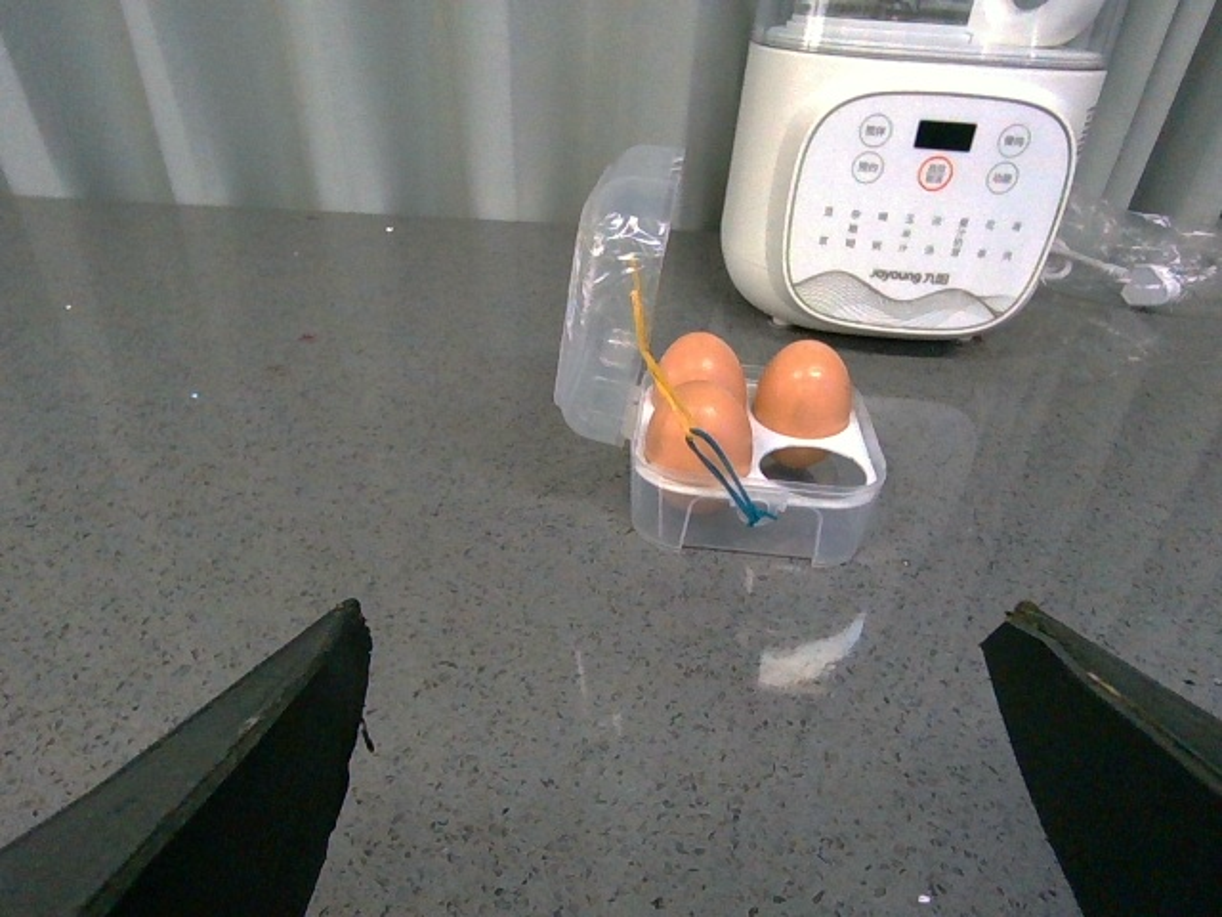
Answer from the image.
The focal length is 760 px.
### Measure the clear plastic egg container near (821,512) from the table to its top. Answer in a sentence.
It stands 141 millimetres high.

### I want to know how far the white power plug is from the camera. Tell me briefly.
Around 587 millimetres.

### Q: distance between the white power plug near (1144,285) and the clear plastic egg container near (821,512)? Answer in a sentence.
I get 475 millimetres.

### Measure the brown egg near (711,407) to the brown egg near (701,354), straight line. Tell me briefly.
43 millimetres or so.

